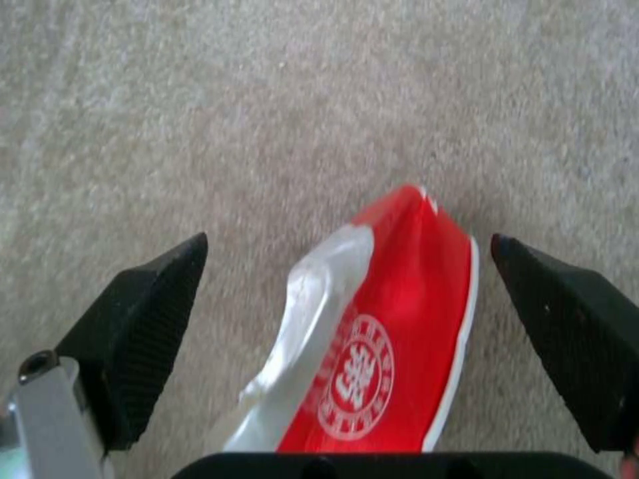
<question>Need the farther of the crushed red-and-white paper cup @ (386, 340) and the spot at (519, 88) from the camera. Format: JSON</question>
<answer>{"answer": "spot at (519, 88)"}</answer>
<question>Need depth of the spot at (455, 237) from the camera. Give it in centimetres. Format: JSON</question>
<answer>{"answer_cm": 15.4}</answer>
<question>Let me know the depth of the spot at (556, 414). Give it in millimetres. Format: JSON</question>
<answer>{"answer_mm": 160}</answer>
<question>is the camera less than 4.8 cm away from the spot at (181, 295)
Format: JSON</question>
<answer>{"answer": false}</answer>
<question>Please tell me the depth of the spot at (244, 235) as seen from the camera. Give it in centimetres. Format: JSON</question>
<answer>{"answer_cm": 19.5}</answer>
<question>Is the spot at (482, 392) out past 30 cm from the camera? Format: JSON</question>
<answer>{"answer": false}</answer>
